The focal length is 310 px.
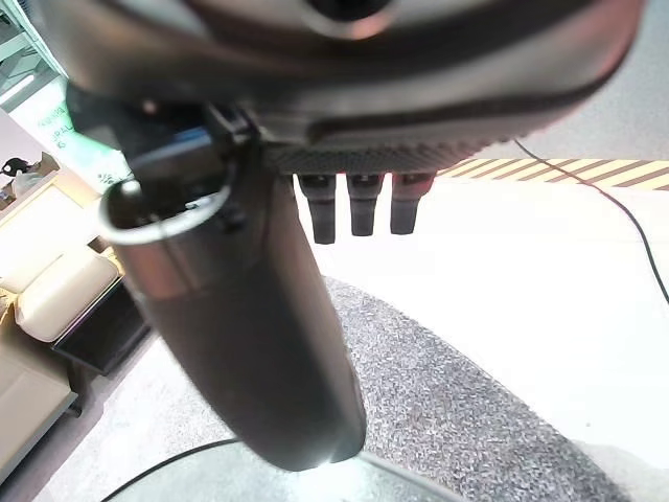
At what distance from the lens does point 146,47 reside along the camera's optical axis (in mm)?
39

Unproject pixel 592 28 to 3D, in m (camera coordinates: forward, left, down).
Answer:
(0.041, -0.034, -0.030)

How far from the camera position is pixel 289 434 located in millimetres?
67

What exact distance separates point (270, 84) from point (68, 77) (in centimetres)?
2.8

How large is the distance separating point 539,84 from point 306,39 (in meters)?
0.033

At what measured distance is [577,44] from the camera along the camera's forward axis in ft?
0.137

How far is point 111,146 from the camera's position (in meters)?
0.046

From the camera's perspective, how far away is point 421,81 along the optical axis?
0.044 meters

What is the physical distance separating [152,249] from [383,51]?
0.138ft

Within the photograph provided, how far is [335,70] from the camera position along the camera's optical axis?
0.042m

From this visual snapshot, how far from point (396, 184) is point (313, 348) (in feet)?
0.222

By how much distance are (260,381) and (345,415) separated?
0.084 ft

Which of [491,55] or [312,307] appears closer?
[491,55]

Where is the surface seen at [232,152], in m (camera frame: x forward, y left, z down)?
(0.047, 0.015, -0.016)

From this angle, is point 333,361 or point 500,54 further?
point 333,361

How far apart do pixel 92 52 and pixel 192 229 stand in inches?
0.96

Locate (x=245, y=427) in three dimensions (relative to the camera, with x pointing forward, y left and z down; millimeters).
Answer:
(64, 18, 34)

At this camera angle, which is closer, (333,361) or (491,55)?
(491,55)

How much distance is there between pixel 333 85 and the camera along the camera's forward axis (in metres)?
0.043

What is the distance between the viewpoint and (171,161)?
0.046 meters

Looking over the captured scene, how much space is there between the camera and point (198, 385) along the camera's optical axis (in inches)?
2.40
